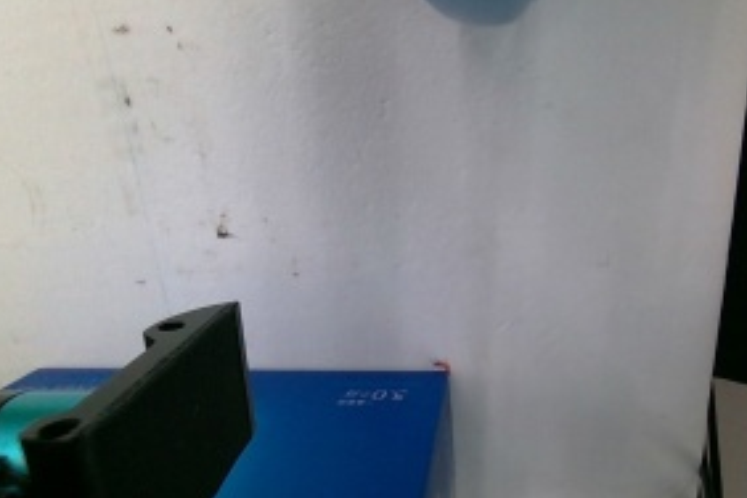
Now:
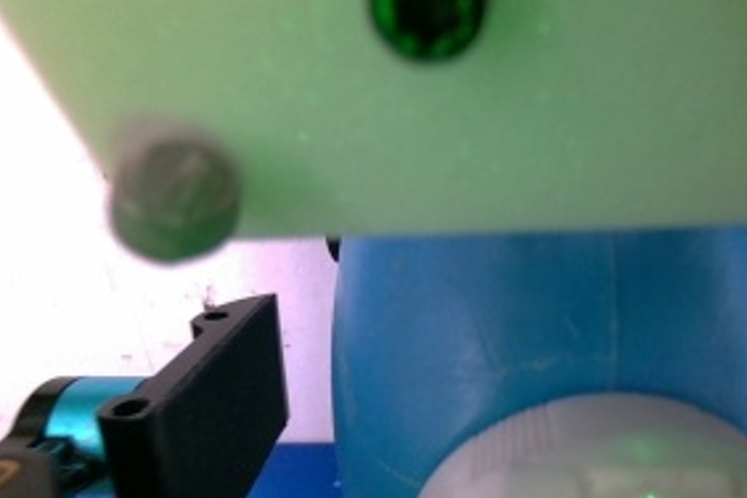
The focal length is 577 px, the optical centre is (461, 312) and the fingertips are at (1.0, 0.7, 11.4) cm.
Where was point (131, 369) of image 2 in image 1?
[144, 295]
